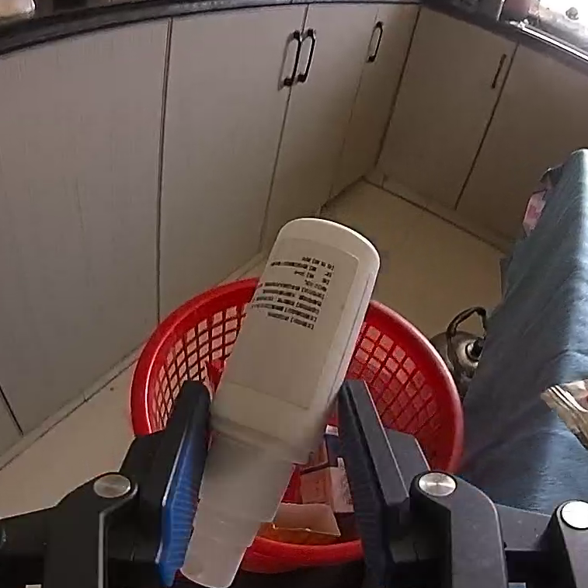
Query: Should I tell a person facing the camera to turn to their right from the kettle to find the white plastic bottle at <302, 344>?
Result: yes
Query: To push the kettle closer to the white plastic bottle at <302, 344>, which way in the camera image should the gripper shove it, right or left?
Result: left
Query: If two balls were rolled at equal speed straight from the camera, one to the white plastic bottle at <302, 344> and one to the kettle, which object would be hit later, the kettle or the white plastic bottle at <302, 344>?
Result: the kettle
